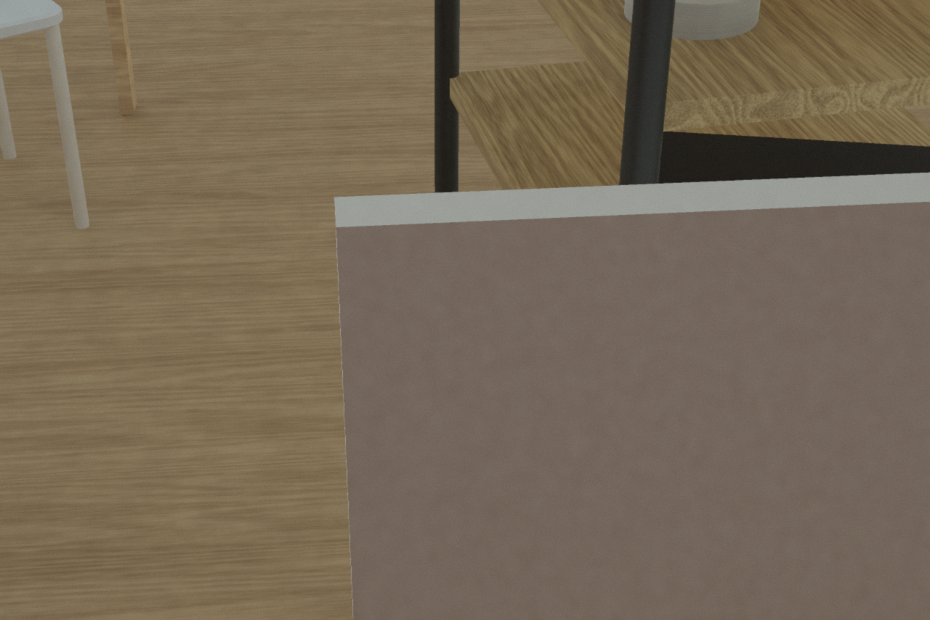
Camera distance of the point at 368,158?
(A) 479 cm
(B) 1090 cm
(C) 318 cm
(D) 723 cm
C

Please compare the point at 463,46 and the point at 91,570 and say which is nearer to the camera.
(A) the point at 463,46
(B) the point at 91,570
B

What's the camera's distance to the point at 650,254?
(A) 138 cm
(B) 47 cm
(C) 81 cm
B

